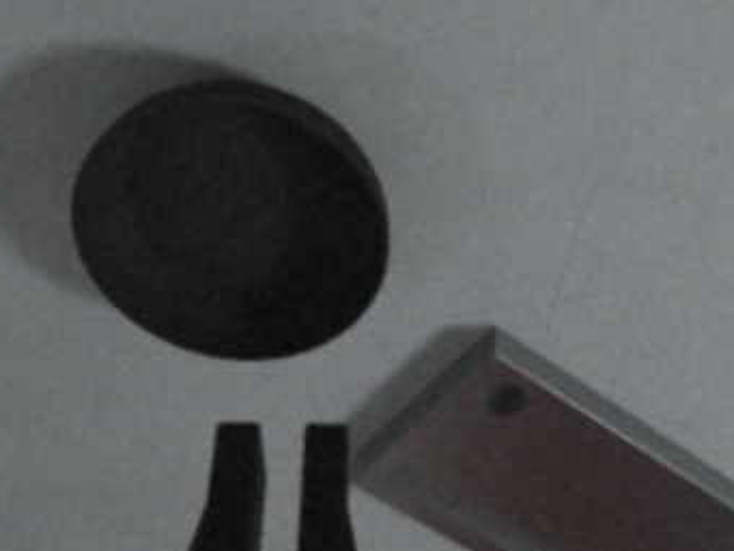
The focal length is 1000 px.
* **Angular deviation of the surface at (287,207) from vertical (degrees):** 90
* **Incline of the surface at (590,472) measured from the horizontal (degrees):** 0
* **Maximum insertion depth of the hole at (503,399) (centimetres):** 0.7
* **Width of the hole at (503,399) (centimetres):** 1.4
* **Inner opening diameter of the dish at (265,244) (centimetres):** 8.4
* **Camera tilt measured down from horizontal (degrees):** 53
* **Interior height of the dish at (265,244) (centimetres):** 2.2
